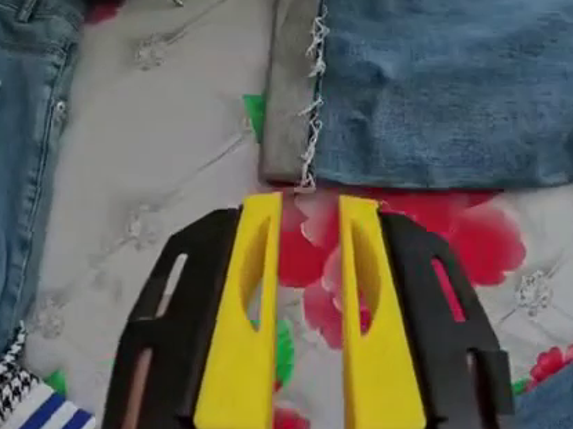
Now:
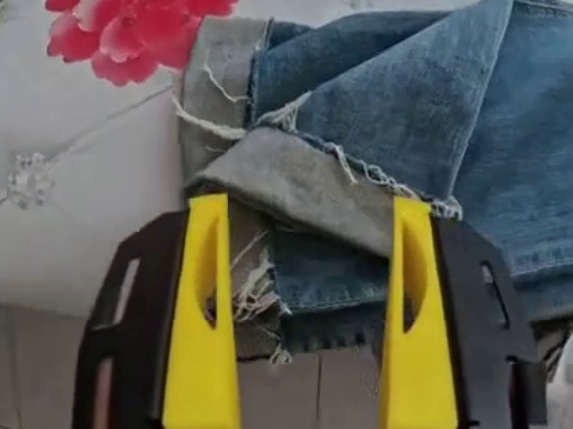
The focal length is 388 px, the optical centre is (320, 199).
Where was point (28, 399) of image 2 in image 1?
out of view
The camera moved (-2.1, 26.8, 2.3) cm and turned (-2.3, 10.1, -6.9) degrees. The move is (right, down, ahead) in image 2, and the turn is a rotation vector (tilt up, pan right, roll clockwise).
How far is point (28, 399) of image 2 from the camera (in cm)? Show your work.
Same point in image 1: out of view, so can't triangulate
Depth by eye ≈ 80.9 cm
